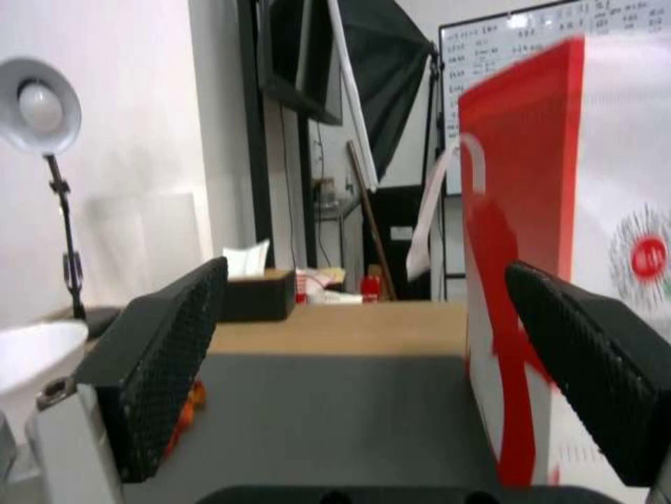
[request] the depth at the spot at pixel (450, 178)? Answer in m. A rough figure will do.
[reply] ~2.49 meters
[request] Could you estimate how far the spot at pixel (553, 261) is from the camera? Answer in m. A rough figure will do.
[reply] ~0.20 meters
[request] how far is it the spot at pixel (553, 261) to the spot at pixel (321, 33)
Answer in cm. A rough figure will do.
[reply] ~117 centimeters
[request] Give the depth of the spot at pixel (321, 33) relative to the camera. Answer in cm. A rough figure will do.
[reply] ~120 centimeters
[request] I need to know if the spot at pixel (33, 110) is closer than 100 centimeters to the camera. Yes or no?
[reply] Yes
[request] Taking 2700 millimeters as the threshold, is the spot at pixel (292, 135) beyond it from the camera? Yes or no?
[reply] No
